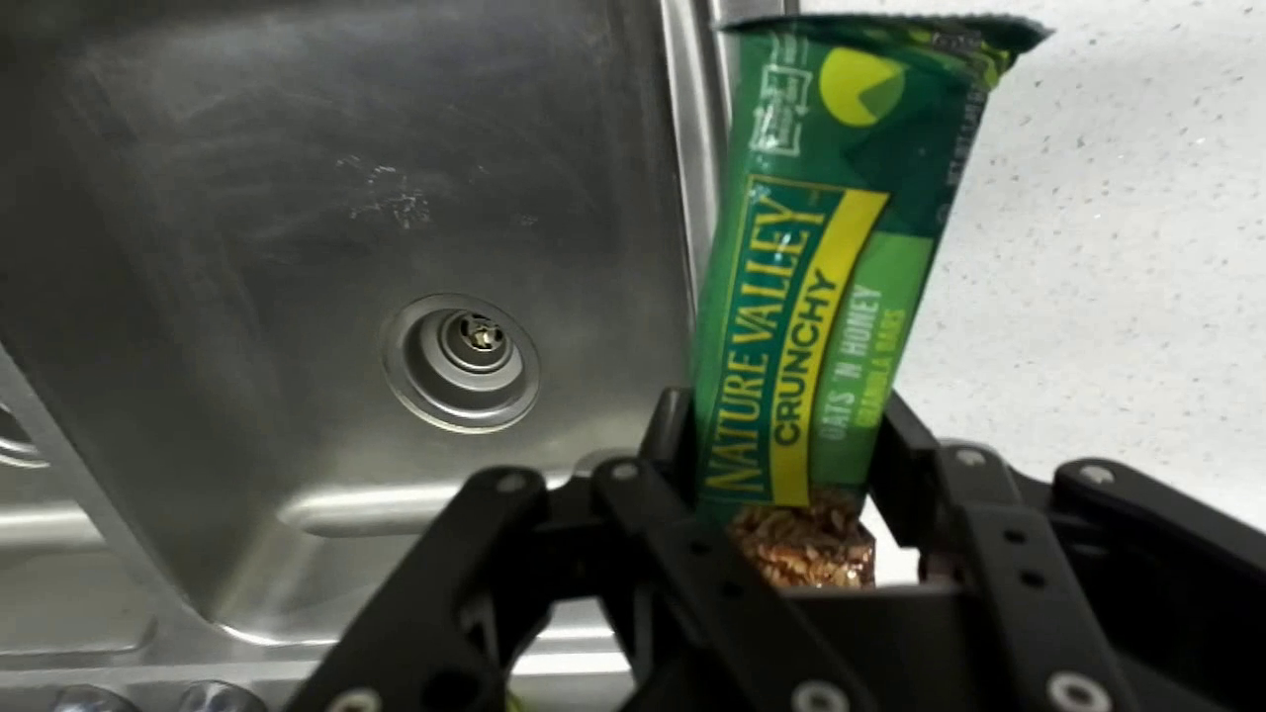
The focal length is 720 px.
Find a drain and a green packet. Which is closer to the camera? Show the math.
Drain: pixel (459, 354), depth ~ 54.0 cm
Green packet: pixel (863, 87), depth ~ 11.1 cm
Compare the depths: 11.1 < 54.0
Closer: green packet
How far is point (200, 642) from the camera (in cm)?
49.1
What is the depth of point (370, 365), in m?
0.520
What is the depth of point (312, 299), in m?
0.493
